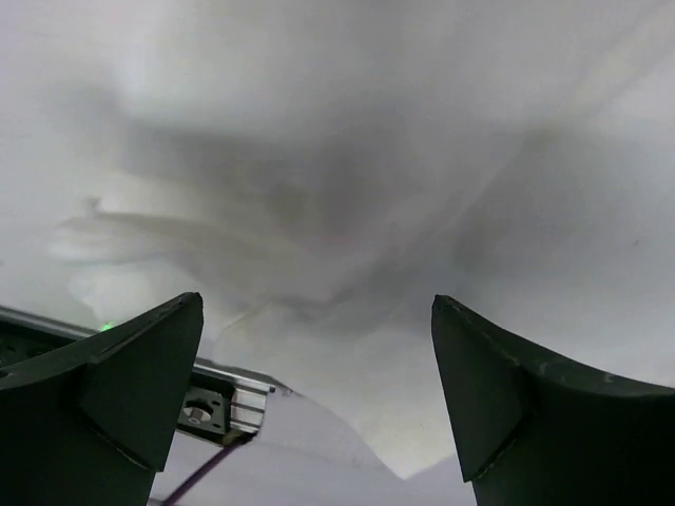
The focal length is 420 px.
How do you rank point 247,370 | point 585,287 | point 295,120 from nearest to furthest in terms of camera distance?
1. point 295,120
2. point 585,287
3. point 247,370

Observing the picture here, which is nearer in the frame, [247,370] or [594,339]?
[594,339]

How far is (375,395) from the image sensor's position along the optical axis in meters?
0.240

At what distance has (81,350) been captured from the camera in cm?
9.3

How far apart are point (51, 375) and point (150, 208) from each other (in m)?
0.102

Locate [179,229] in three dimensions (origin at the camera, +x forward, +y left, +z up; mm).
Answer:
(172, 62, 12)

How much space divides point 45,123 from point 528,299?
0.191 metres

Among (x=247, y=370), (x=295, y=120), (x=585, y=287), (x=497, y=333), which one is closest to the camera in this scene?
(x=497, y=333)

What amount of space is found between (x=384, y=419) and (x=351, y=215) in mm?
162

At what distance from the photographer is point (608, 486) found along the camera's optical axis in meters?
0.058

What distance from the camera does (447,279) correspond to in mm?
162

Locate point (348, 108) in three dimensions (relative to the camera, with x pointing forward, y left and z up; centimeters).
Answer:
(12.1, -0.6, 4.4)

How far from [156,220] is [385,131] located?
0.103 metres

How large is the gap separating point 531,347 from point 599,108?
66 millimetres

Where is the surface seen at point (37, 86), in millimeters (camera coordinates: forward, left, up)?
(136, 97, 57)

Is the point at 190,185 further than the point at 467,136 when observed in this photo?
Yes

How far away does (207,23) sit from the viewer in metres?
0.112

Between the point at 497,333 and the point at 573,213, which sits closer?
the point at 497,333

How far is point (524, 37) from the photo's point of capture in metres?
0.100

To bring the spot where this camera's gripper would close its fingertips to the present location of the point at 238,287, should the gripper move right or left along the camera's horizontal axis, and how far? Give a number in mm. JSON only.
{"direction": "left", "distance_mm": 37}

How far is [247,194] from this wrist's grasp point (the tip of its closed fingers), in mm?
47

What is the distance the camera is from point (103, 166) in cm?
15.5

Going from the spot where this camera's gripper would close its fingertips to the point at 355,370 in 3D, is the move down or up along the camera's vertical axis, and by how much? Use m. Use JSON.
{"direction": "down", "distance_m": 0.045}

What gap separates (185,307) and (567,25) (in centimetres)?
13.0

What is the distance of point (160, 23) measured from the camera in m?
0.114

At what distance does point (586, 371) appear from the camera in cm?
8.0

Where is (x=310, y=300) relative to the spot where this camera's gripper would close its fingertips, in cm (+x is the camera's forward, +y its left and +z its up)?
(4.0, 0.3, -0.3)
